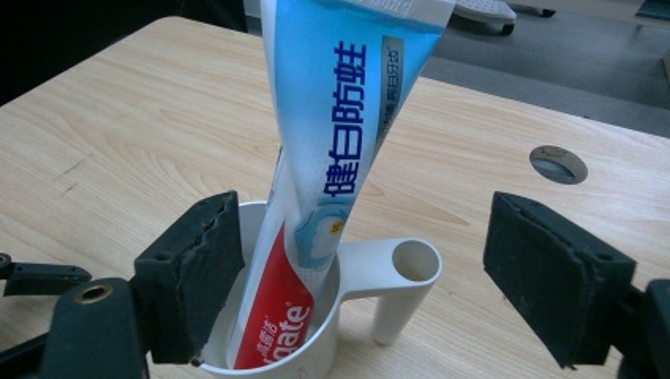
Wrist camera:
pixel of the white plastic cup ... <316, 348>
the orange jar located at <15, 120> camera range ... Orange jar not visible
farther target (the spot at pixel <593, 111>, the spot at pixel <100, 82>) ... The spot at pixel <593, 111>
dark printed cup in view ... No
